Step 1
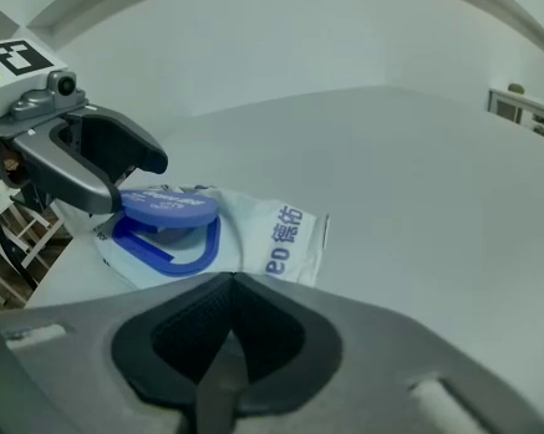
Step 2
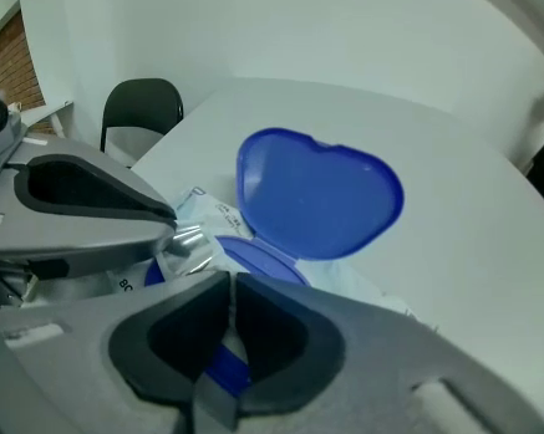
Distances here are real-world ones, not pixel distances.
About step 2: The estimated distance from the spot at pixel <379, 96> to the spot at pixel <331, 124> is 45.5 centimeters.
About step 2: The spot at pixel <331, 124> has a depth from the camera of 34.0 centimeters.
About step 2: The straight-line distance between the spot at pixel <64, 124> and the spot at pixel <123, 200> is 103.5 centimeters.
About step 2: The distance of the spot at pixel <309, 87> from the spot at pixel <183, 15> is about 54.5 centimeters.
